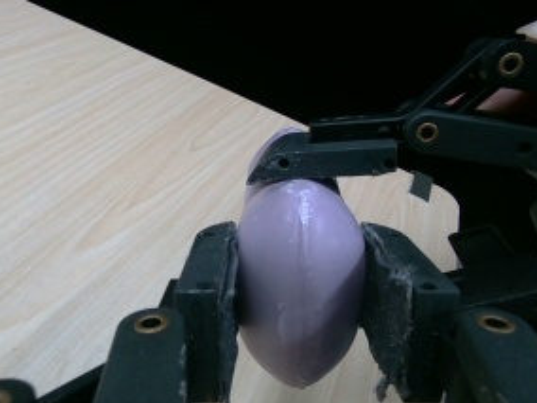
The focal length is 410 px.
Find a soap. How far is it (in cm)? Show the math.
Position in the image: (299, 256)
Endpoints: (300, 180), (304, 386)
Span in the image = √((304 − 300)² + (386 − 180)²) = 206 px
Actual span ≈ 4.6 cm
Distance from the camera = focal length × actual span / span in the image = 410 × 4.6 / 206 = 9.2 cm
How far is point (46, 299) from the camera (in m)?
0.235
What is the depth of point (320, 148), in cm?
10.6
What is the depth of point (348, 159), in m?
0.106
